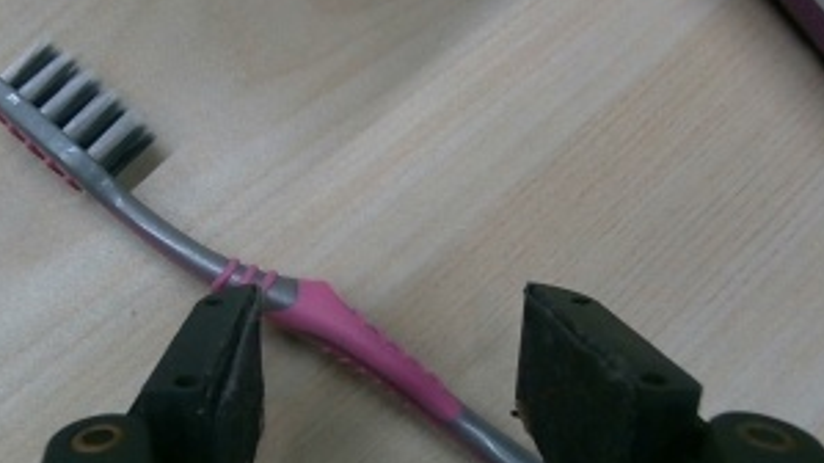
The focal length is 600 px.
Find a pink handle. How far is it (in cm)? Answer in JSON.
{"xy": [321, 318], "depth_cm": 11.4}
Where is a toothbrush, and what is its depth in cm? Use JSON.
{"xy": [62, 114], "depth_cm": 11.5}
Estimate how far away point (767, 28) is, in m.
0.137
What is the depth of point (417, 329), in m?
0.123
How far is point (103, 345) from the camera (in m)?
0.116
